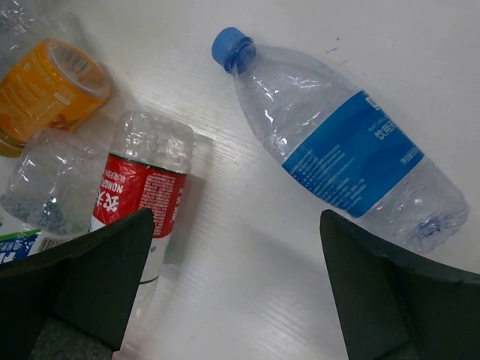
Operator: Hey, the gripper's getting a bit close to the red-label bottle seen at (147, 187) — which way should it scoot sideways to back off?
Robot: right
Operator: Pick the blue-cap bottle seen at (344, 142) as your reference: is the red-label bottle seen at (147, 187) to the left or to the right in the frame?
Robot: left
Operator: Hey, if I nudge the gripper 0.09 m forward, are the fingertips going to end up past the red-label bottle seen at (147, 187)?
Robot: yes
